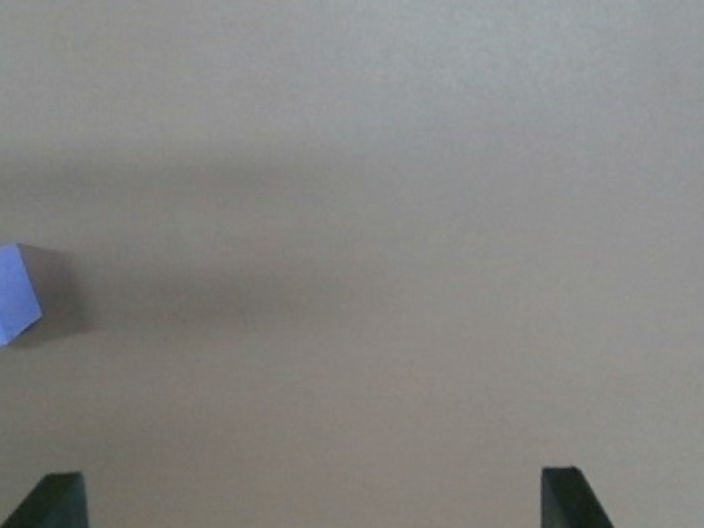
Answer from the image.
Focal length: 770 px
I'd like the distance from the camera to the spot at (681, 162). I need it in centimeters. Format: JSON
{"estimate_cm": 57.4}
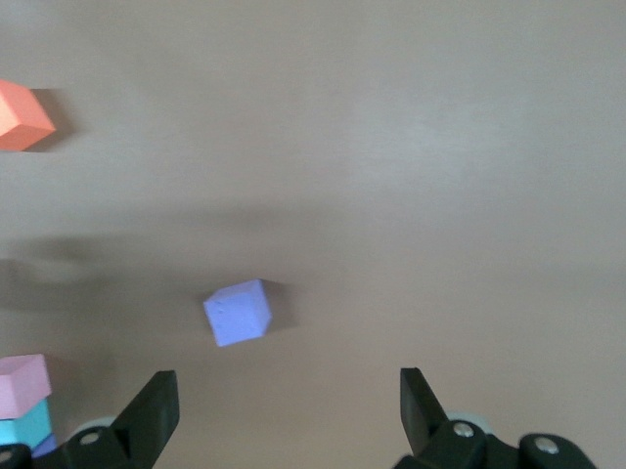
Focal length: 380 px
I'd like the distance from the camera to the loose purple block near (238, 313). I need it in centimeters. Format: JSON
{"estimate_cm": 46.6}
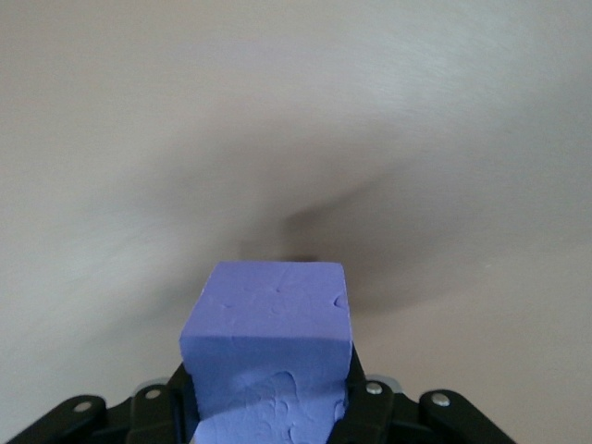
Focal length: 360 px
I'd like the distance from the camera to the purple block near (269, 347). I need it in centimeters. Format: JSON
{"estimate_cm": 12.3}
